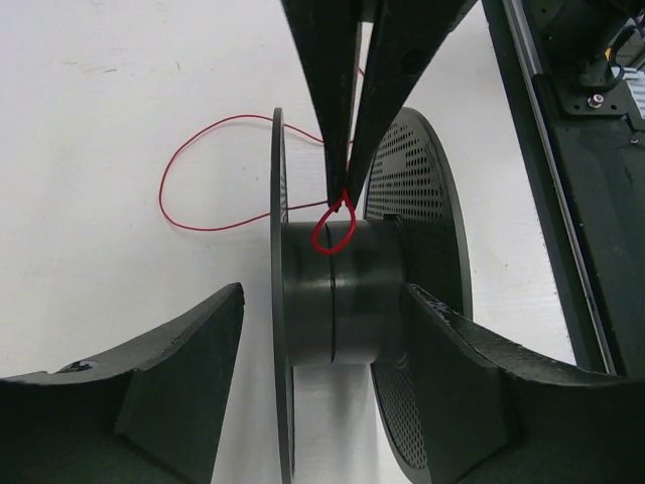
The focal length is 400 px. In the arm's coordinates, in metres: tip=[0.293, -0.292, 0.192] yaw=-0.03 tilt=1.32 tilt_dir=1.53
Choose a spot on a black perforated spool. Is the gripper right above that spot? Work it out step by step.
Black perforated spool: at (410, 186)
Where the gripper would land: (315, 325)
Error right in the picture ≈ 0.045 m
Error up in the picture ≈ 0.063 m
Picture right, in the arm's axes = (cos(yaw), sin(yaw)) = (cos(-0.03), sin(-0.03)) = (1.000, -0.030)
Picture up, in the arm's axes = (-sin(yaw), cos(yaw)) = (0.030, 1.000)
Move = error right × picture right + error up × picture up = 0.045 × (1.000, -0.030) + 0.063 × (0.030, 1.000) = (0.047, 0.062) m
New position = tip + move = (0.293, -0.292) + (0.047, 0.062) = (0.340, -0.230) m
Distance to move = √(0.047² + 0.062²) = 0.078 m
Lined up (within 0.02 m)? 0.078 ≥ 0.02, so no
